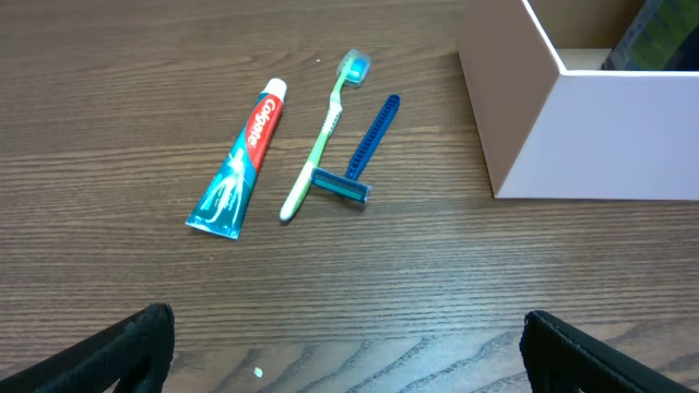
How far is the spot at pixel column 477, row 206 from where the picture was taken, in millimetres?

244

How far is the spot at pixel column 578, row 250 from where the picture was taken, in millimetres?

223

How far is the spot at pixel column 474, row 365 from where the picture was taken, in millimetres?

186

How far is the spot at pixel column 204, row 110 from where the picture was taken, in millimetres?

308

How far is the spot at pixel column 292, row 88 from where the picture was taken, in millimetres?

323

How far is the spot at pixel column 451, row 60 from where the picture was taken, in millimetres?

344

